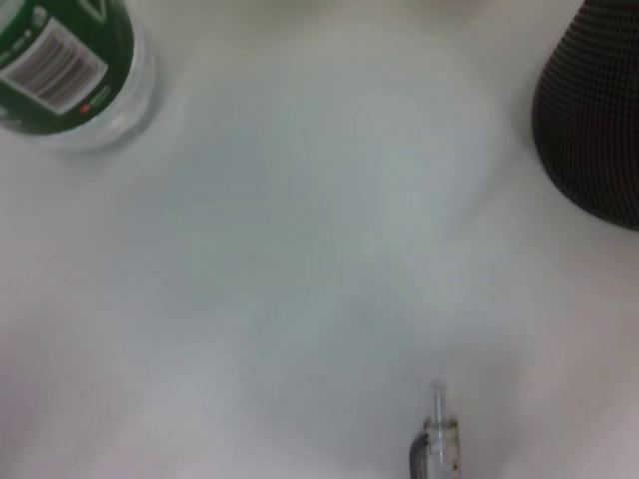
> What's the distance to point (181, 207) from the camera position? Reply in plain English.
The distance between the lens and point (181, 207) is 21.9 centimeters.
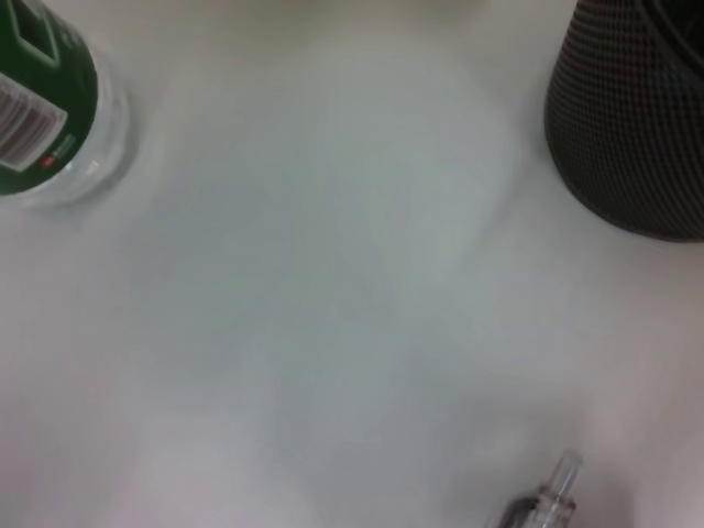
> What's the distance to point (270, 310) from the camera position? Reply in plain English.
The distance between the lens and point (270, 310) is 21.2 centimeters.
